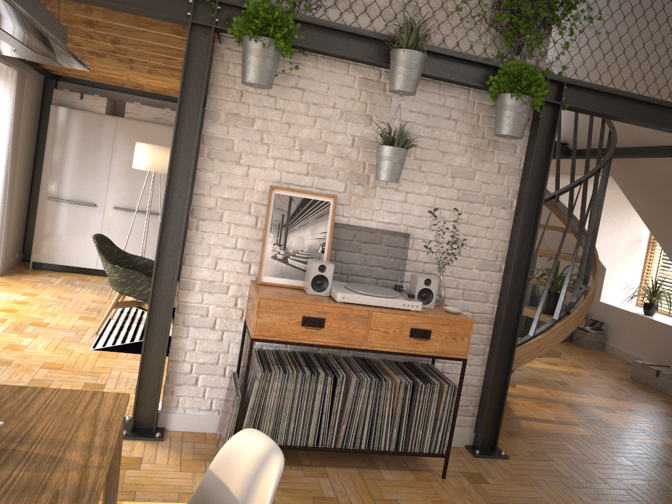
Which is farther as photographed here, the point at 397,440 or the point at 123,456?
the point at 397,440

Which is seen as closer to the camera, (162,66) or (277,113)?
(277,113)

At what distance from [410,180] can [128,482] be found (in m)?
2.29

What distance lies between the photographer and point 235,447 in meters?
1.77

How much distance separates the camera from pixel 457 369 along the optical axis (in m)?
3.88

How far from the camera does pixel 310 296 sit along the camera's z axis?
3263 millimetres

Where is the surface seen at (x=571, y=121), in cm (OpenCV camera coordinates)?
(250, -113, 616)

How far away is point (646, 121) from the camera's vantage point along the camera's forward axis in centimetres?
396

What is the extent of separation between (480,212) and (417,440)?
1474 mm

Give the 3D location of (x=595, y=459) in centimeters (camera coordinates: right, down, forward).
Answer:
(183, 163, 410)

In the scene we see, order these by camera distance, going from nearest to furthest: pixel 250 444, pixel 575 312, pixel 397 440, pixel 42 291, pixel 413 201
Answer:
pixel 250 444 < pixel 397 440 < pixel 413 201 < pixel 575 312 < pixel 42 291

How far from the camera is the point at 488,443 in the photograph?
155 inches

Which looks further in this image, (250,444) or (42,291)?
(42,291)

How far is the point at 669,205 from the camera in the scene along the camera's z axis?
5.86 metres

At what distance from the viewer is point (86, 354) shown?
4.51 metres

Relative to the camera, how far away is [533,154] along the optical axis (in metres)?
3.74

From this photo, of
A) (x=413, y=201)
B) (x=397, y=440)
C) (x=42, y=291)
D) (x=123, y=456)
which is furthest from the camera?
(x=42, y=291)

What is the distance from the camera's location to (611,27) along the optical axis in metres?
4.73

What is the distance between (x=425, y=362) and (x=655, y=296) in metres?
5.03

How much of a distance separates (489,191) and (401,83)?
984 millimetres

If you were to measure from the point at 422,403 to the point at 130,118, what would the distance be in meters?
5.42

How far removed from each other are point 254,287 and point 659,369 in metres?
5.24

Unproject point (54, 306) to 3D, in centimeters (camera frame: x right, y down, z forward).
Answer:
(-274, 77, 565)
